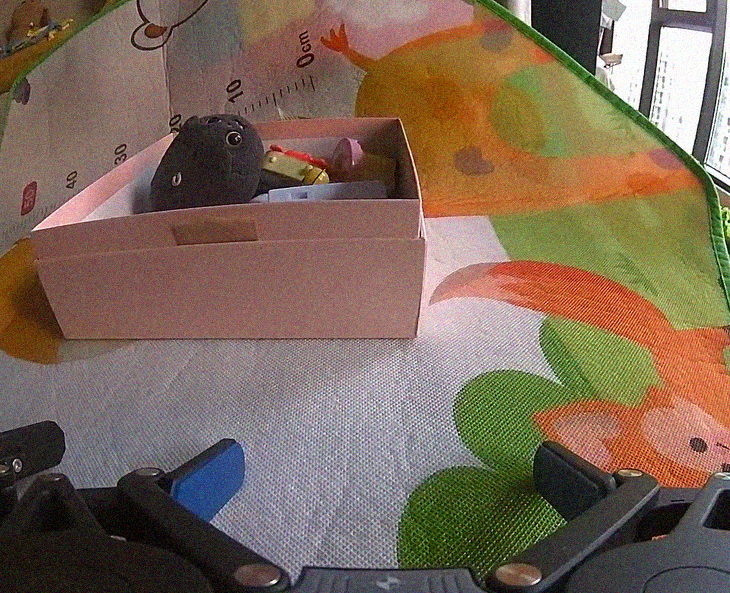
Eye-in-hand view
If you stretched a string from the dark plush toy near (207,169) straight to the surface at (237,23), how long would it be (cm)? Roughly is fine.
35
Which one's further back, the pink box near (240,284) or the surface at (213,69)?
surface at (213,69)
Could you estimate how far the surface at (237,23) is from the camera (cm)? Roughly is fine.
46
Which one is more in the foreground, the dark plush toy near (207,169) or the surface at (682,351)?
surface at (682,351)
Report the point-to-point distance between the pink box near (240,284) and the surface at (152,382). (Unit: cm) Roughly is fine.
6
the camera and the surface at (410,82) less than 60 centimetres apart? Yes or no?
yes
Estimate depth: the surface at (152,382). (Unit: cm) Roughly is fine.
19
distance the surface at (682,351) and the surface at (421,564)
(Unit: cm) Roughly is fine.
18
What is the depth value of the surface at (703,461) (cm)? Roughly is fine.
13
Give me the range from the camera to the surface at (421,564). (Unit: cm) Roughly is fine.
11
